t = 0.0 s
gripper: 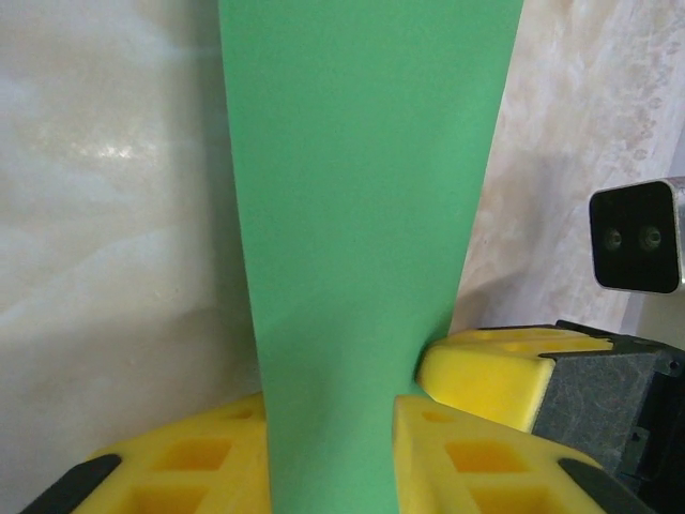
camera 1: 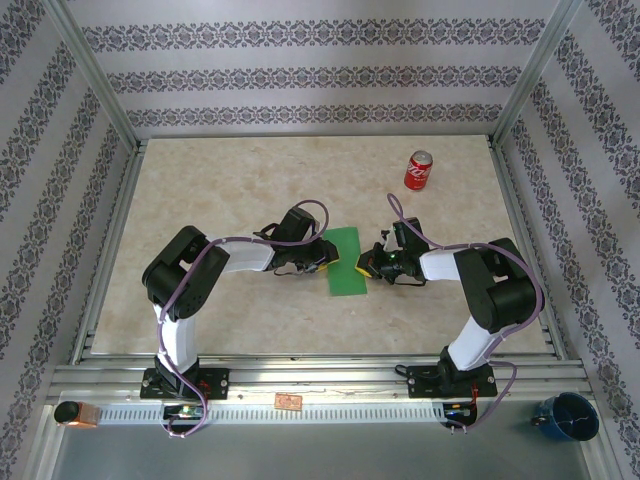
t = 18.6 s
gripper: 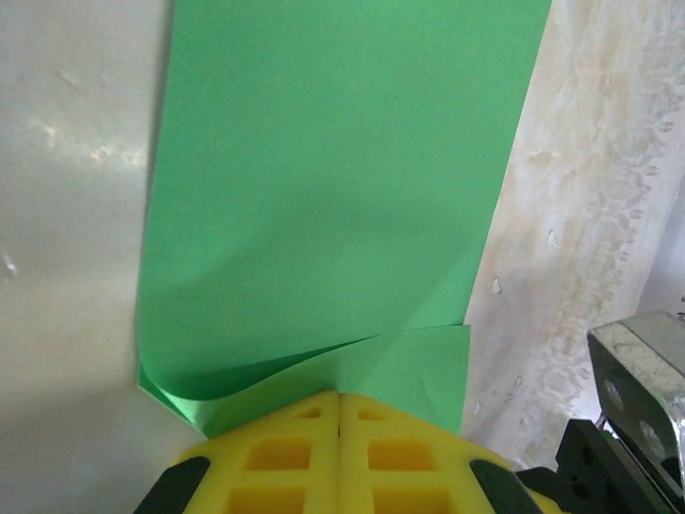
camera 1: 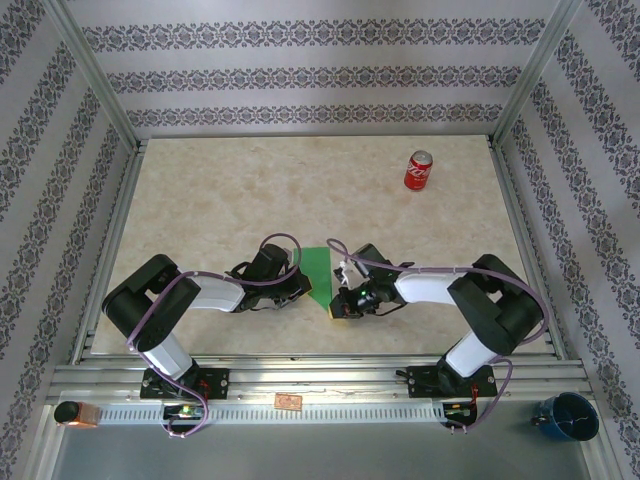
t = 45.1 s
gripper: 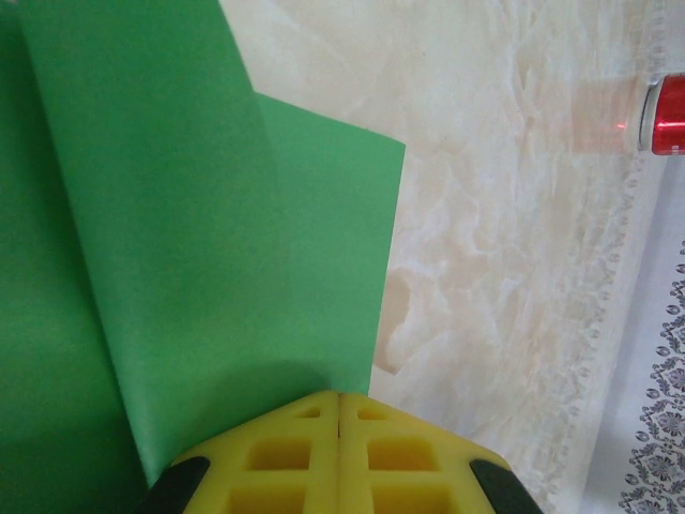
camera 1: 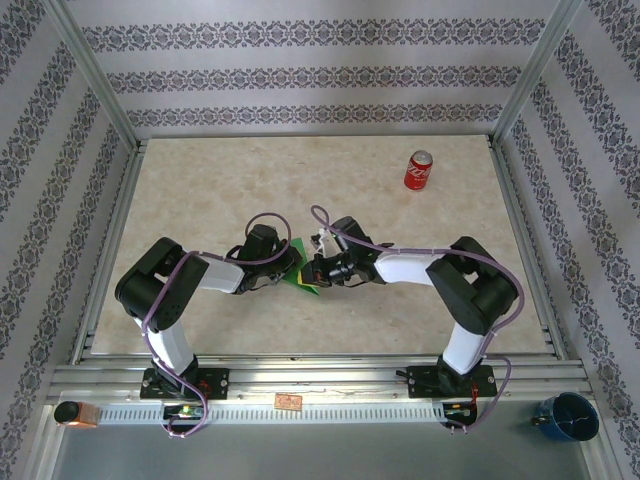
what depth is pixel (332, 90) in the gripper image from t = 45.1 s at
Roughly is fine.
8 cm
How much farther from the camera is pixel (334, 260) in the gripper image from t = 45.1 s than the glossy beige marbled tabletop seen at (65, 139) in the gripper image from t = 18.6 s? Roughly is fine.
4 cm
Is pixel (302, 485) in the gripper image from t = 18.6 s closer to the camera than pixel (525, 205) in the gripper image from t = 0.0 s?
yes
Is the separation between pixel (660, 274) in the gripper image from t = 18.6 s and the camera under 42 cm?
no
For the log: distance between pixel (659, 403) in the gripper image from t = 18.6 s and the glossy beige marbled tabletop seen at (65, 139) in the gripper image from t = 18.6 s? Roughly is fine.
14 cm
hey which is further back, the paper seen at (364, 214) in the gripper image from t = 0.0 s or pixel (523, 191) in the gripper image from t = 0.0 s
pixel (523, 191) in the gripper image from t = 0.0 s
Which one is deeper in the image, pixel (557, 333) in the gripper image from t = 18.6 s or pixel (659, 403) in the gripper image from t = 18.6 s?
pixel (557, 333) in the gripper image from t = 18.6 s
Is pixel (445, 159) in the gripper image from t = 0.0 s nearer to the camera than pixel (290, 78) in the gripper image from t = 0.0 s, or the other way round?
pixel (290, 78) in the gripper image from t = 0.0 s
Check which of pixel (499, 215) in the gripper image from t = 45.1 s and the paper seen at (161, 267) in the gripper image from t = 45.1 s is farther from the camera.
pixel (499, 215) in the gripper image from t = 45.1 s
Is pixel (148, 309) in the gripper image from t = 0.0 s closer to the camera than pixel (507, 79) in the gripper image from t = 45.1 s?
yes
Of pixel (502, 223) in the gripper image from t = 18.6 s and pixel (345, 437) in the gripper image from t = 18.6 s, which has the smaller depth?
pixel (345, 437) in the gripper image from t = 18.6 s
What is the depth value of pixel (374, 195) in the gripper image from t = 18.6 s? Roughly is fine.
9 cm
